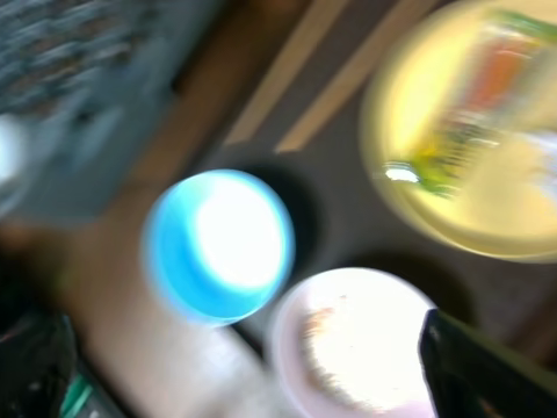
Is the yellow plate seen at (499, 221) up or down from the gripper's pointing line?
down
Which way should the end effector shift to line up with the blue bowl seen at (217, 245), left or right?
left
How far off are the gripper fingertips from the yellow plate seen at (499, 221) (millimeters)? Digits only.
256
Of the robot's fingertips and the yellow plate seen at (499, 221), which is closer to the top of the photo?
the yellow plate seen at (499, 221)
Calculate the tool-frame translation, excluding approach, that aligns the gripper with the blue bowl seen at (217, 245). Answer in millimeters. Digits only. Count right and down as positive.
(-21, 102)
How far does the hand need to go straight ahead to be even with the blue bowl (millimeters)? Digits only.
225
